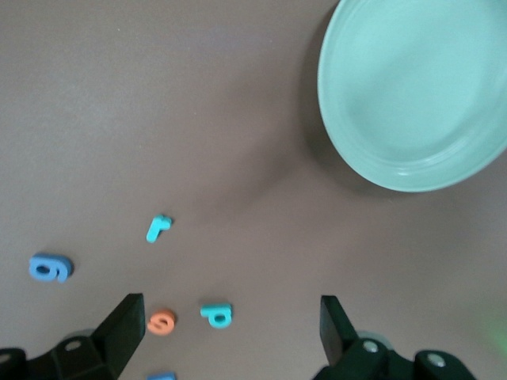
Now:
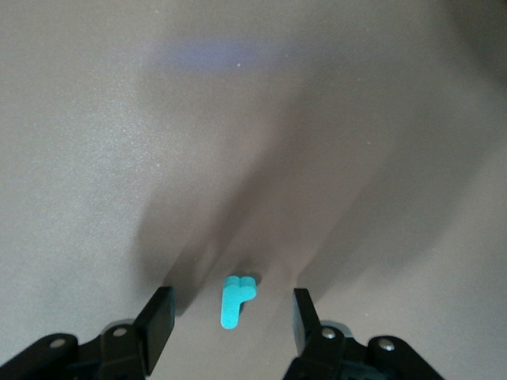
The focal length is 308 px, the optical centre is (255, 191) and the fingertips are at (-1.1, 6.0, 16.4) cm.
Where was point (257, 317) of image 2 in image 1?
[167, 240]
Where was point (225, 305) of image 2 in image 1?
[151, 228]
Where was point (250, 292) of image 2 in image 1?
[167, 224]
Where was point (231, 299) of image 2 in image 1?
[155, 226]
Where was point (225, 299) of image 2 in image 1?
[152, 225]
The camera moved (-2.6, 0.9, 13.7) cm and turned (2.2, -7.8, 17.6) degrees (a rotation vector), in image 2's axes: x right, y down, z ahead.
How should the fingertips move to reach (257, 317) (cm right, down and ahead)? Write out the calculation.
Match in image 1: (167, 240)
Lens distortion: small
With the camera's turn undone = (167, 240) rotated by (-2.2, 7.8, -17.6) degrees = (230, 268)
Parallax in y = 268 - 317 = -49 px
Pixels from centre = 268 - 191 = 77 px
Depth = (focal length * move down - pixels from centre * move ahead) / parallax = (308 * 0.9 - 77 * 13.7) / (-49) = (277.2 - 1054.9) / (-49) = -777.7 / (-49) = 15.9 cm
Right of the camera = (x - centre x) * depth / focal length = (257 - 255) * 15.9 / 308 = 0.1 cm
Down from the camera = (y - centre y) * depth / focal length = (317 - 191) * 15.9 / 308 = 6.5 cm
From the fingertips = (right, down, depth) - fingertips = (0.1, 6.5, 15.9) - (-1.1, 6.0, 16.4) = (1.2, 0.5, -0.5) cm
Between the fingers? yes
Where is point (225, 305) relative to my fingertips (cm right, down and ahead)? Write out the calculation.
Match in image 1: (151, 228)
Lens distortion: small
With the camera's turn undone = (151, 228) rotated by (-2.2, 7.8, -17.6) degrees = (212, 261)
Parallax in y = 261 - 305 = -44 px
Pixels from centre = 261 - 191 = 70 px
Depth = (focal length * move down - pixels from centre * move ahead) / parallax = (308 * 0.9 - 70 * 13.7) / (-44) = (277.2 - 959) / (-44) = -681.8 / (-44) = 15.5 cm
Right of the camera = (x - centre x) * depth / focal length = (225 - 255) * 15.5 / 308 = -1.5 cm
Down from the camera = (y - centre y) * depth / focal length = (305 - 191) * 15.5 / 308 = 5.7 cm
From the fingertips = (right, down, depth) - fingertips = (-1.5, 5.7, 15.5) - (-1.1, 6.0, 16.4) = (-0.4, -0.3, -0.9) cm
Between the fingers? yes
